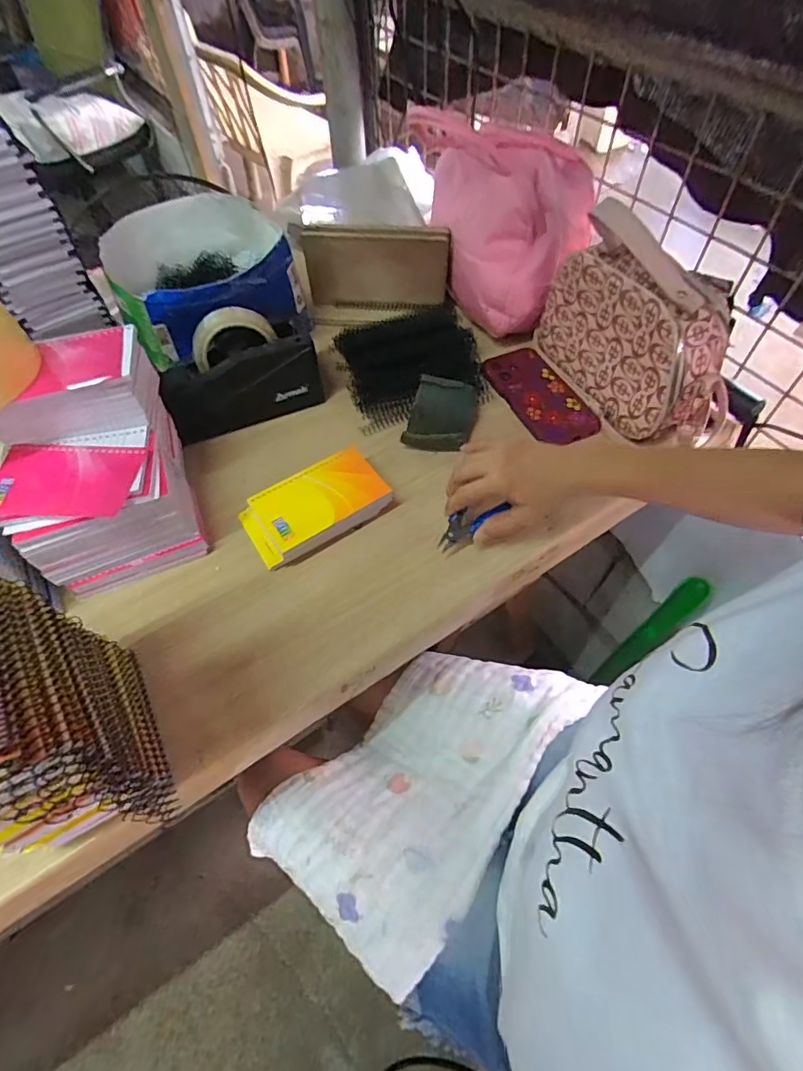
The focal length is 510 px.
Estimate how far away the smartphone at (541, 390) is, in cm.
64.0
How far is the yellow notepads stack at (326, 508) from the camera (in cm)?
54.0
